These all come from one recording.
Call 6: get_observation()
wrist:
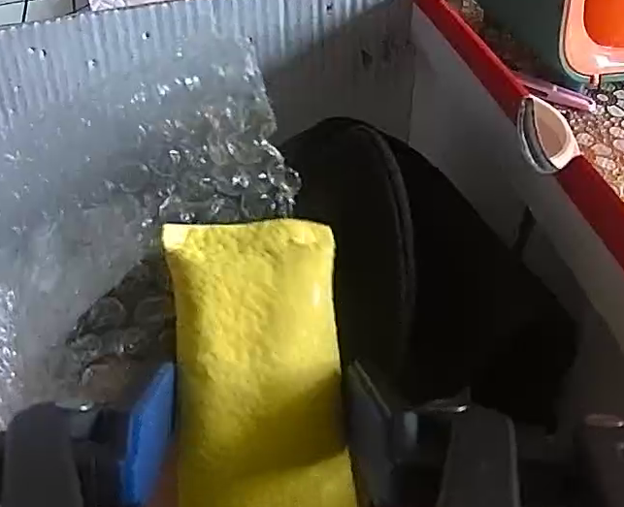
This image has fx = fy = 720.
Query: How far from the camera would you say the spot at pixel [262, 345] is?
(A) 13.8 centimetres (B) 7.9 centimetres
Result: A
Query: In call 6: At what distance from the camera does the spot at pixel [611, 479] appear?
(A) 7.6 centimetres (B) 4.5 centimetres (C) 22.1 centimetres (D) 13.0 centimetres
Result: A
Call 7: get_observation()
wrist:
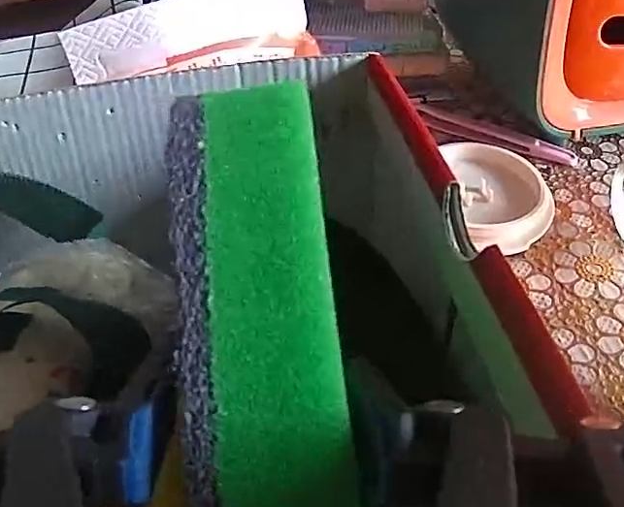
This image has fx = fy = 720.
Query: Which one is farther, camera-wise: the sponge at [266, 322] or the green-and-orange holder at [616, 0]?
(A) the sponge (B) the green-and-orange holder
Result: B
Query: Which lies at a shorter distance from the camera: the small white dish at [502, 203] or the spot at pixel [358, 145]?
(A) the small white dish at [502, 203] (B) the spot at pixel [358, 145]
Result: B
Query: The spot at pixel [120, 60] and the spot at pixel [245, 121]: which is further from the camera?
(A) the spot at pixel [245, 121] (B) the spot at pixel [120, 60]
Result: B
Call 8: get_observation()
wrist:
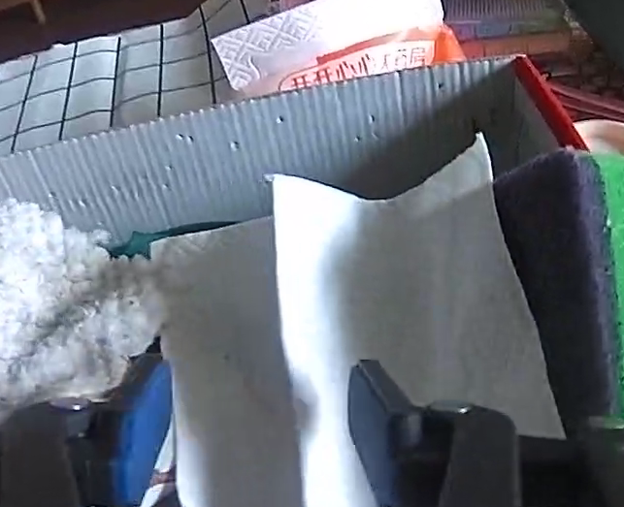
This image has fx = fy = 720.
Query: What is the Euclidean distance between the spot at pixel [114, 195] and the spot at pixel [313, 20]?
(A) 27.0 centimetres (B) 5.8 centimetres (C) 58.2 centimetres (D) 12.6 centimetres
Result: D
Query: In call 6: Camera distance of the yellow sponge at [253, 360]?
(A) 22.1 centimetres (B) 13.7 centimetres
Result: B
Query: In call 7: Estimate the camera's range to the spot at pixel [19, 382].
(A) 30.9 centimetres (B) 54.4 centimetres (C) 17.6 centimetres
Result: C
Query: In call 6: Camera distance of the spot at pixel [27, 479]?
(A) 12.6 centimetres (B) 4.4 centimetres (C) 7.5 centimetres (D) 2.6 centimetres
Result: C
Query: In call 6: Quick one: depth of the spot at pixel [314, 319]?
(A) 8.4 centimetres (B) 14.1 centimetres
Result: B
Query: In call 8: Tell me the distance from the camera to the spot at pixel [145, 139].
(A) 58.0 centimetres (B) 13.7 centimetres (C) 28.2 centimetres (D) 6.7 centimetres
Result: C
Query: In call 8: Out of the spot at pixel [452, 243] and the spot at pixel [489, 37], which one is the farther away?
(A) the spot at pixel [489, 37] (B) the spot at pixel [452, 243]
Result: A
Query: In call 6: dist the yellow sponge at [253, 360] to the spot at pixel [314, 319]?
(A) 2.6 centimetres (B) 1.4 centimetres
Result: B
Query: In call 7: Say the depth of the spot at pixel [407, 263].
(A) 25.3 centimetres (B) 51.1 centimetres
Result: A
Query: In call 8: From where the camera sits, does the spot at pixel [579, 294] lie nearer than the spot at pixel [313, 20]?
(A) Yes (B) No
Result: A
